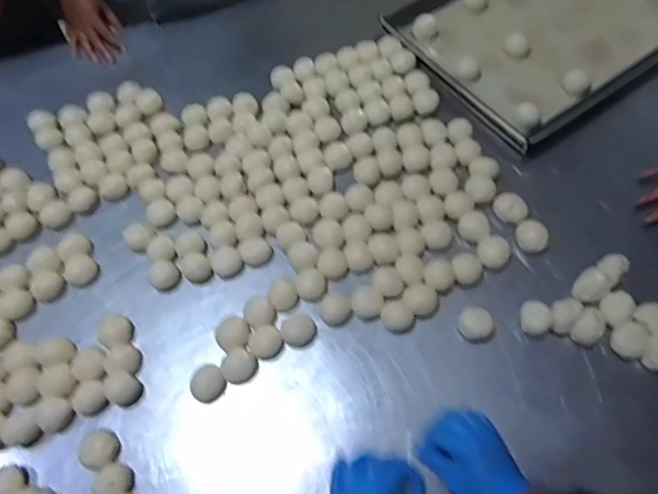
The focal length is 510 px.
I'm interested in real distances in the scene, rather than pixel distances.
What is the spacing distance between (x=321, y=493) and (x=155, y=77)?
32.46 inches

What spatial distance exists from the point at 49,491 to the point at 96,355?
0.549 ft

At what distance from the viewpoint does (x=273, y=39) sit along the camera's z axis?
102.4cm

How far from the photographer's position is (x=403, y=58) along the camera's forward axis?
915mm

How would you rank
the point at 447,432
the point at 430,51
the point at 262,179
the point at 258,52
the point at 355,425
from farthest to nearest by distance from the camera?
the point at 258,52 > the point at 430,51 > the point at 262,179 > the point at 355,425 > the point at 447,432

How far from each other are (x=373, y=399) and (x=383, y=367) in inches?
1.68

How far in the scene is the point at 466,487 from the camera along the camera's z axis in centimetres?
56.6

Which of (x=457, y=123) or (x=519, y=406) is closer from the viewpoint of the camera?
(x=519, y=406)

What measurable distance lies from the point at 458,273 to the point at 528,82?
386mm

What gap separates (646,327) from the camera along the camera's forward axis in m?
0.652

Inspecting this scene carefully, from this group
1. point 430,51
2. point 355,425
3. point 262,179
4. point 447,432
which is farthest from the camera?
point 430,51

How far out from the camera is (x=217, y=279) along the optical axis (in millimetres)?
735

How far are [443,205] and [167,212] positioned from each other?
427 mm

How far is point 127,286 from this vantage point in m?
0.747

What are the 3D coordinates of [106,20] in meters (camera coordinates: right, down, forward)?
(-0.442, -0.450, 1.006)

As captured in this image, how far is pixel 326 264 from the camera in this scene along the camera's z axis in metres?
0.721

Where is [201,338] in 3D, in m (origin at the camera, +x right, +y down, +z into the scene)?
(-0.177, 0.127, 0.701)

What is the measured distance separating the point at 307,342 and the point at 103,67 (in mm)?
685

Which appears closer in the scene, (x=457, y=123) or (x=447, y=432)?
(x=447, y=432)

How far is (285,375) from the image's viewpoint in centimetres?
67.6

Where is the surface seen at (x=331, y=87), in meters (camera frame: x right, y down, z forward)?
(0.004, -0.281, 0.895)

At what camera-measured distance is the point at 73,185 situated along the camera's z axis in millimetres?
829

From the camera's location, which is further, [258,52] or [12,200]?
[258,52]
